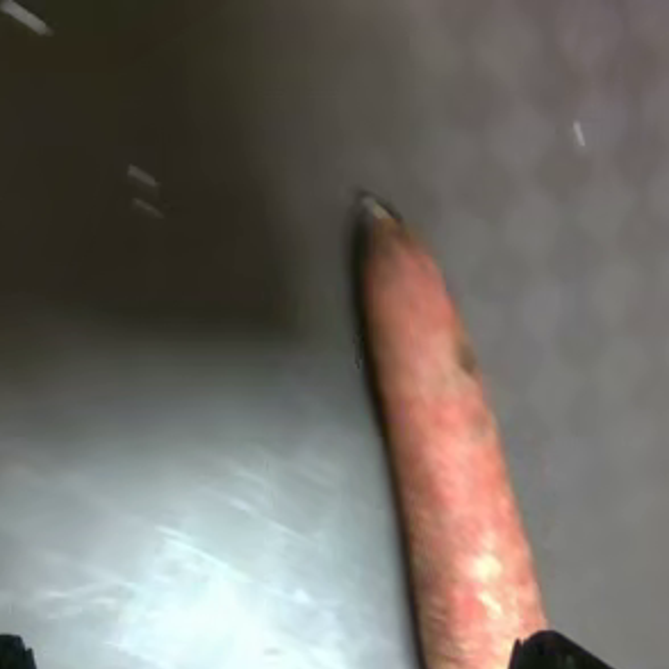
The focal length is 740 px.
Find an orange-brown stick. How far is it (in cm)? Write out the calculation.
Pixel: (474, 579)
Opposite edges: (403, 514), (510, 492)
Apparent size = sqrt((510 - 403)**2 + (514 - 492)**2) = 109 px
Real size ~ 2.1 cm
Distance from the camera = focal length * real size / apparent size = 740 * 2.1 / 109 = 14.3 cm
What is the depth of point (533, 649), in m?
0.09
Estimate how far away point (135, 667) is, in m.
0.15
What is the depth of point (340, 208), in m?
0.14
